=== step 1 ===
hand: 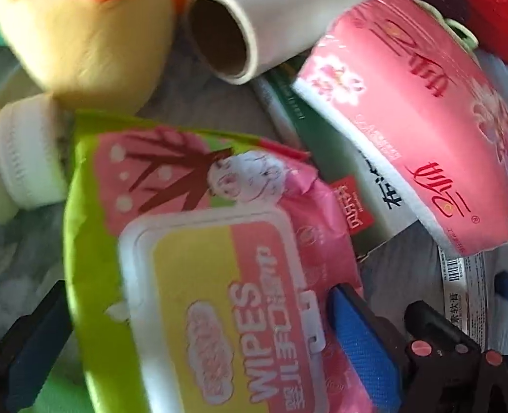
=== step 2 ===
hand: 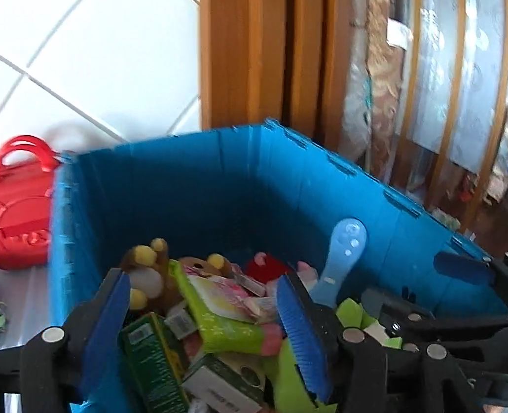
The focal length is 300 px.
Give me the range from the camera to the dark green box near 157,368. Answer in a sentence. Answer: The dark green box near 157,368 has a depth from the camera of 286 millimeters.
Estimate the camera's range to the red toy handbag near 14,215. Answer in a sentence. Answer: From where the picture was taken, the red toy handbag near 14,215 is about 487 millimeters away.
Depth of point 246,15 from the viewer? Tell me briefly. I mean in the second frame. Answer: The camera sees point 246,15 at a depth of 654 millimeters.
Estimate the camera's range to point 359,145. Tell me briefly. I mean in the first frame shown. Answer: Point 359,145 appears at a camera distance of 127 millimeters.
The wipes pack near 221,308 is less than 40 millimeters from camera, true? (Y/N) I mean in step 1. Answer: N
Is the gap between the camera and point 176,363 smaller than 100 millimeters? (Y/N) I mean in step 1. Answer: Y
